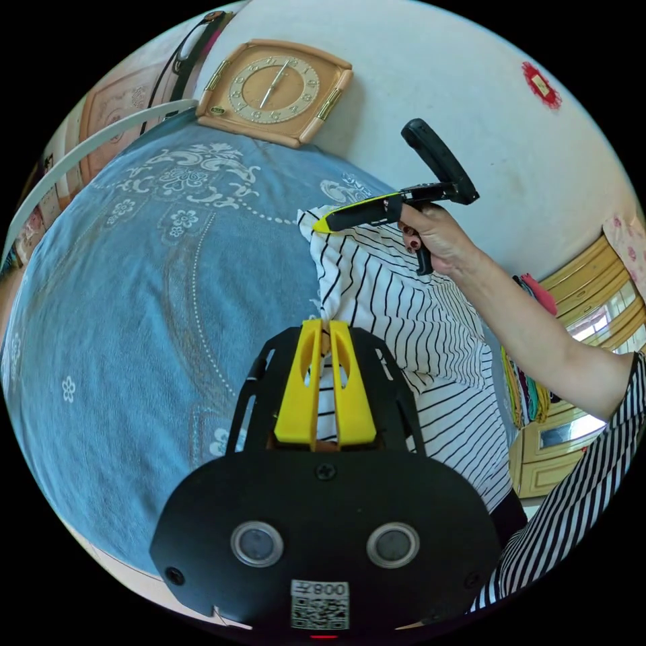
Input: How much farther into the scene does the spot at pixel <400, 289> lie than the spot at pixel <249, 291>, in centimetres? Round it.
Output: 16
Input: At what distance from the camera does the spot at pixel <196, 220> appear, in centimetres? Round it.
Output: 24
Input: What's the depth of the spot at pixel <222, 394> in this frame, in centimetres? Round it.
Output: 18
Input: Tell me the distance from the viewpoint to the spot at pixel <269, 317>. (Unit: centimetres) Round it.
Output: 24
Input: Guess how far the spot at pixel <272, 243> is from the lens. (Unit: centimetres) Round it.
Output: 30
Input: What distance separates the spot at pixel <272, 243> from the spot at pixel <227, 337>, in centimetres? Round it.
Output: 18
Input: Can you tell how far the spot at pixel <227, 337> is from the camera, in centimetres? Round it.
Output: 21
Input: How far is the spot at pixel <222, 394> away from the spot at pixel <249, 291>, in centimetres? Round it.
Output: 14
